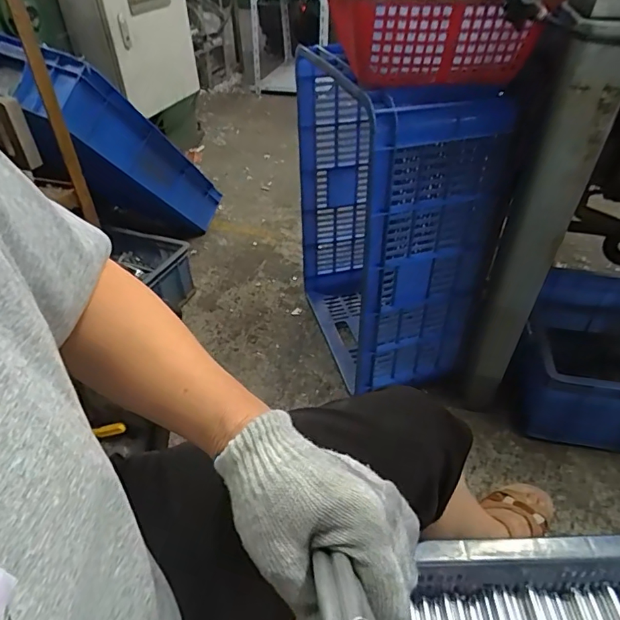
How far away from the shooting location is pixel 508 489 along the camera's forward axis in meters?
0.792

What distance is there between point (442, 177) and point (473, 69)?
0.145 metres

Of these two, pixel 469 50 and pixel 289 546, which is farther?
pixel 469 50

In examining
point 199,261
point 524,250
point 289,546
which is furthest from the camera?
point 199,261

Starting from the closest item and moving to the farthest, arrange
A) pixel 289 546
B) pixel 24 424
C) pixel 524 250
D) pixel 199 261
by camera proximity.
pixel 24 424, pixel 289 546, pixel 524 250, pixel 199 261

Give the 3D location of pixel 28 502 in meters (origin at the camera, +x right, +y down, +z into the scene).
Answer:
(-0.106, 0.073, 0.175)

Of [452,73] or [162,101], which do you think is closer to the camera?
[452,73]

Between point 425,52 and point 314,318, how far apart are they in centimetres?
72.5

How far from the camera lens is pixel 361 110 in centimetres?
97.9

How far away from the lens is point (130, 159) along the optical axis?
1.161 meters

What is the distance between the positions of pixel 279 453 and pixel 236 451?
0.024 metres

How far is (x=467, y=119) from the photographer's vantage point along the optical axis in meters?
0.657

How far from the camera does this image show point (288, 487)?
0.241 meters

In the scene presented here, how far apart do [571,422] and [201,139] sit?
1951 mm

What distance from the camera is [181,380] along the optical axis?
11.24 inches

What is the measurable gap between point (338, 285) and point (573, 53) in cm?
81.3

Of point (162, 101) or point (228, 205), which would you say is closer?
point (162, 101)

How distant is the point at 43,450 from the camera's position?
18.9cm

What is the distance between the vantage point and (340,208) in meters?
1.143

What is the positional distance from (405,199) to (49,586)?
25.27 inches

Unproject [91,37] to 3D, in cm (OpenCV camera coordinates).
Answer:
(-64.2, -80.2, 136.3)

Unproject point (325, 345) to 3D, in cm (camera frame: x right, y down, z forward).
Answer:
(3.8, 8.6, 112.4)

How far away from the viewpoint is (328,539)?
23.0cm
